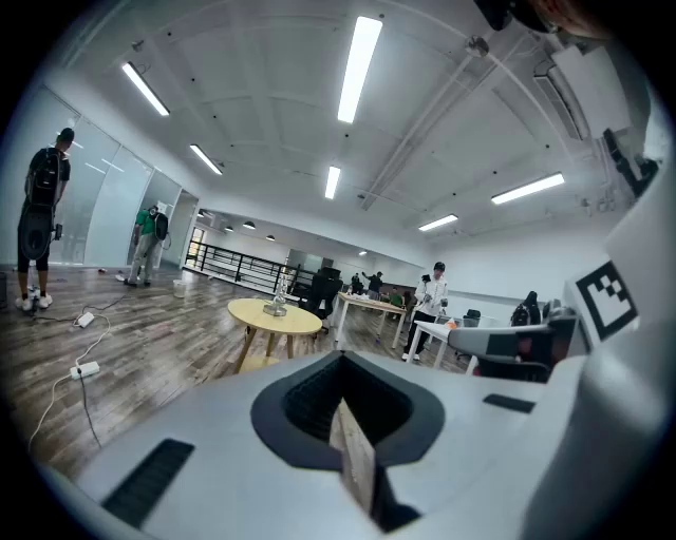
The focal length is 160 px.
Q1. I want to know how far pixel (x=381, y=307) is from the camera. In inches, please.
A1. 106.6in

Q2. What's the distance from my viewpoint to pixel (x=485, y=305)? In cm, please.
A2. 300.4cm

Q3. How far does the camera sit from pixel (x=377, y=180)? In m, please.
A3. 3.384m

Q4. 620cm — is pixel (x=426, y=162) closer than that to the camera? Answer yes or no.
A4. Yes

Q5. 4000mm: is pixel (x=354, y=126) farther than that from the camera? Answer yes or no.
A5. No

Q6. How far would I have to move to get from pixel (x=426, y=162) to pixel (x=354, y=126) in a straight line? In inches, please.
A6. 59.4in

